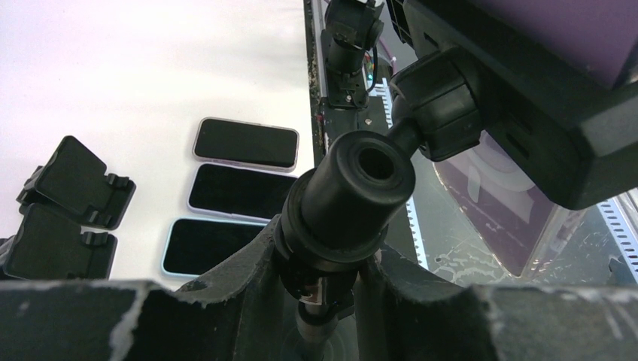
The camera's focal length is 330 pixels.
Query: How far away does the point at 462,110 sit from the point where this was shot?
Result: ~4.0 inches
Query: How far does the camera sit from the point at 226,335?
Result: ~2.2 inches
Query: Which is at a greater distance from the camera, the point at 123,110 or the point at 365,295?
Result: the point at 123,110
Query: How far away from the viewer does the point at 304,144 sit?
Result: ~20.2 inches
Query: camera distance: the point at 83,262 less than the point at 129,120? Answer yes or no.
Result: yes
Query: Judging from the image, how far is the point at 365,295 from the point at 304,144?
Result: ~16.4 inches
